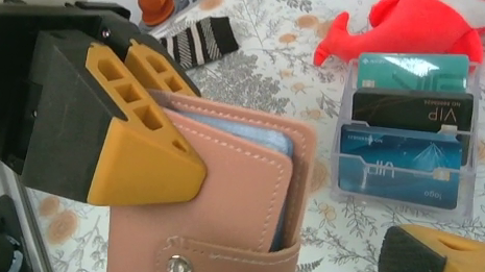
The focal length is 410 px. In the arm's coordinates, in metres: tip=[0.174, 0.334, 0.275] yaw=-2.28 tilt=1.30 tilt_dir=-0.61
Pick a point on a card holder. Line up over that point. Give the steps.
Card holder: at (209, 265)
Going straight down, the gripper lands: below the image
Gap right in the image ≈ -0.010 m
Gap up in the image ≈ 0.019 m
Image right, in the arm's axes = (cos(yaw), sin(yaw)) = (cos(-2.28), sin(-2.28)) = (-0.651, -0.759)
Image up, in the arm's axes = (-sin(yaw), cos(yaw)) = (0.759, -0.651)
Move = gap right · image right + gap up · image up = -0.010 · (-0.651, -0.759) + 0.019 · (0.759, -0.651) = (0.021, -0.005) m
Target = tip + move = (0.174, 0.334) + (0.021, -0.005) = (0.195, 0.329) m
Distance to move = √(0.021² + (-0.005)²) = 0.022 m
Already lined up (within 0.02 m)? 0.022 ≥ 0.02, so no
